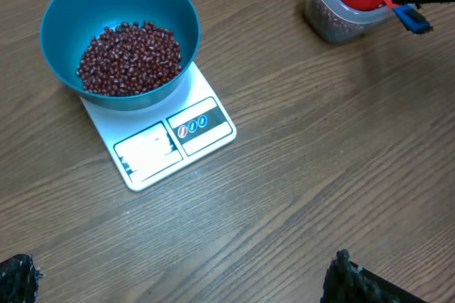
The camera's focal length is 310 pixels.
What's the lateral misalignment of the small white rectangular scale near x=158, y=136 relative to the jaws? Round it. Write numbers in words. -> left by three centimetres
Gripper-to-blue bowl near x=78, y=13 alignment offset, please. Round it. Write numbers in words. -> left by thirteen centimetres; up by seven centimetres
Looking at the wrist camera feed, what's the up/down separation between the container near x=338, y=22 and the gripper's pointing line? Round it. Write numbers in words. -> up by six centimetres
